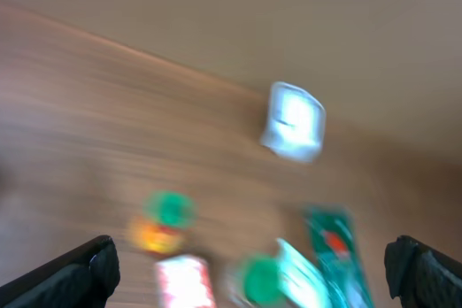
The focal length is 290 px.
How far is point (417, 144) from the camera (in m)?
0.833
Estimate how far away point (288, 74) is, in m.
0.639
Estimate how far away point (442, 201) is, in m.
0.786
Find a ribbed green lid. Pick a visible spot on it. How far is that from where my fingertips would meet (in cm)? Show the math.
Where the fingertips would meet: at (254, 251), depth ~ 9.5 cm
Ribbed green lid: at (170, 205), depth ~ 48.3 cm
Forward = object depth - fingertip depth = 48.3 - 9.5 = 38.8 cm
Right of the fingertips ~ -14.5 cm
Down from the fingertips ~ 6.1 cm
Straight-line distance = sqrt(forward**2 + right**2 + down**2) = sqrt(38.8**2 + (-14.5)**2 + 6.1**2) = 41.9 cm
